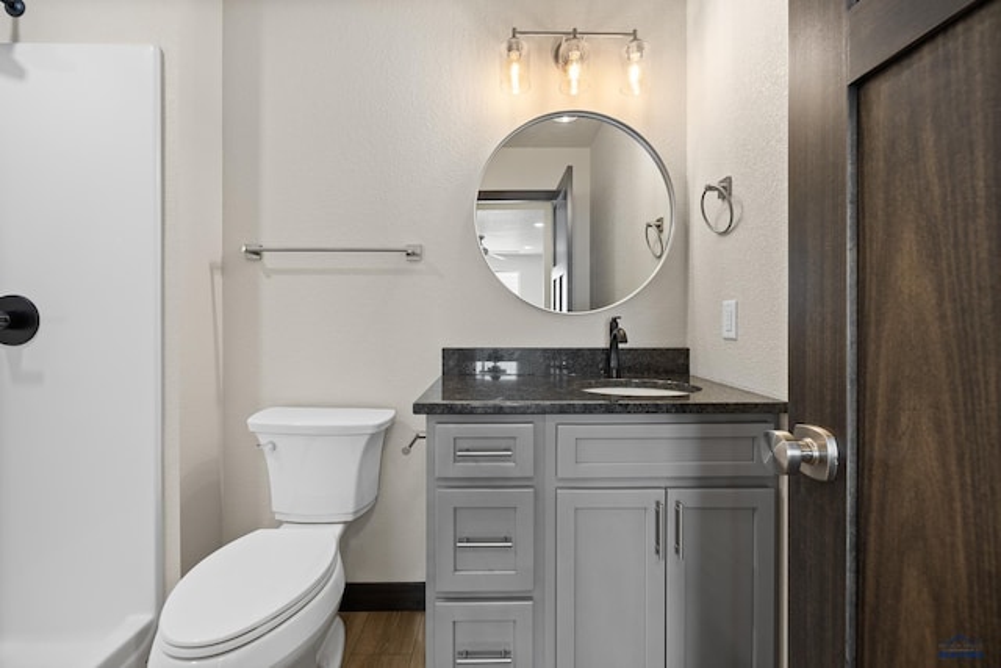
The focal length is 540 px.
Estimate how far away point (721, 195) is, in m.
1.624
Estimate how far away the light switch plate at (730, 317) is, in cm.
161.6
